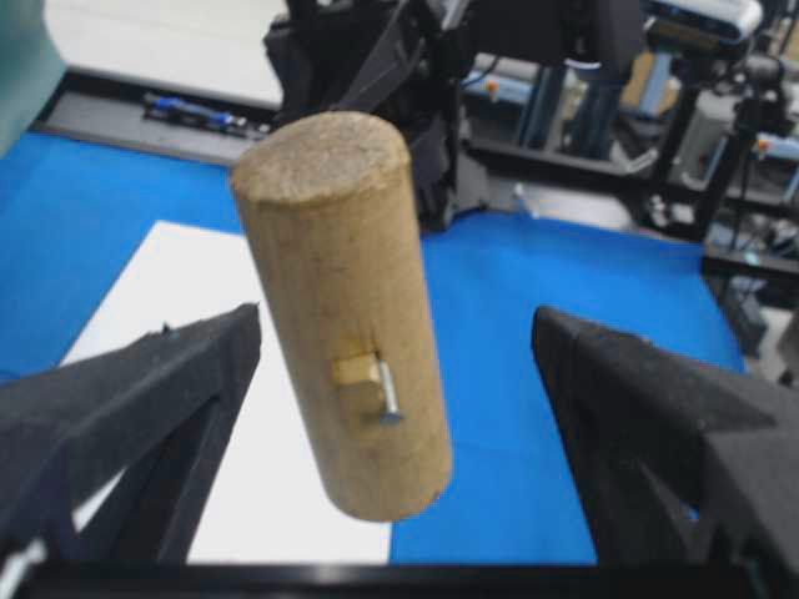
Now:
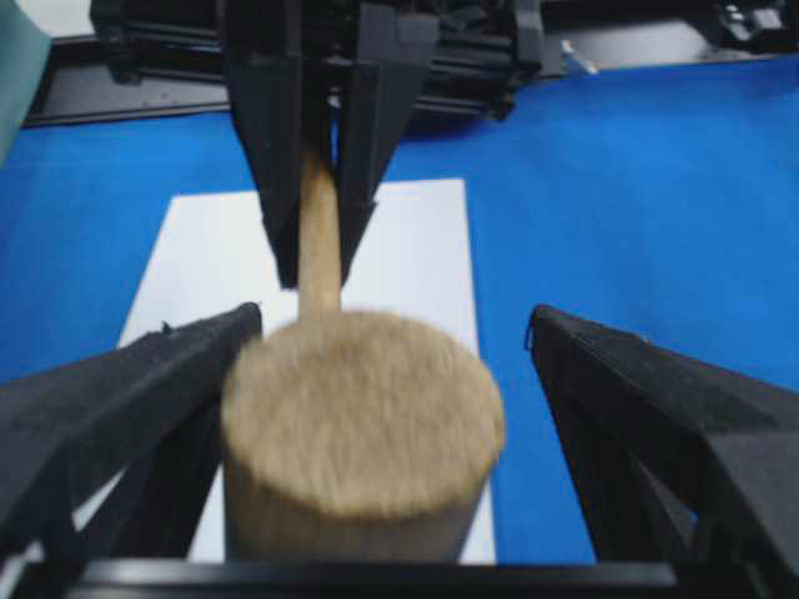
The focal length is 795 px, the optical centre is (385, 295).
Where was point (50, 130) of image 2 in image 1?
[54, 139]
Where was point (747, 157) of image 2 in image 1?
[646, 314]
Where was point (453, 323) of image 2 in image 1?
hidden
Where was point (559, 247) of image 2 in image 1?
[483, 345]
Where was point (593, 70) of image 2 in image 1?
[536, 214]
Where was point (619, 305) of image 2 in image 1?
[523, 401]
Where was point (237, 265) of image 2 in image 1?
[205, 292]
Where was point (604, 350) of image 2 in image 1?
on the gripper
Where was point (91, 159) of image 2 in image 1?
[87, 174]
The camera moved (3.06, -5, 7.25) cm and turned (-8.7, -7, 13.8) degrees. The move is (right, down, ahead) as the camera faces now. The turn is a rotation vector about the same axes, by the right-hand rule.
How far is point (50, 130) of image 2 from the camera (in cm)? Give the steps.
In image 1: (54, 139)
Lens distortion: small
Corrected for the turn = (54, 139) rotated by (8.7, 7, -13.8) degrees = (112, 93)
Parallax in x = 112 − 50 = 62 px
Pixels from centre = 112 − 385 = -273 px
Depth = (focal length × move right − pixels from centre × move ahead) / parallax = (795 × 3.06 − (-273) × 7.25) / 62 = (2432.7 − (-1979.25)) / 62 = 4411.95 / 62 = 71.2 cm
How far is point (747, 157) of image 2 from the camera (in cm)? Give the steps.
In image 1: (646, 314)
Lens distortion: small
Corrected for the turn = (646, 314) rotated by (8.7, 7, -13.8) degrees = (744, 112)
Parallax in y = 112 − 157 = -45 px
Pixels from centre = 112 − 295 = -183 px
Depth = (focal length × move down − pixels from centre × move ahead) / parallax = (795 × (-5) − (-183) × 7.25) / (-45) = (-3975 − (-1326.75)) / (-45) = -2648.25 / (-45) = 58.9 cm
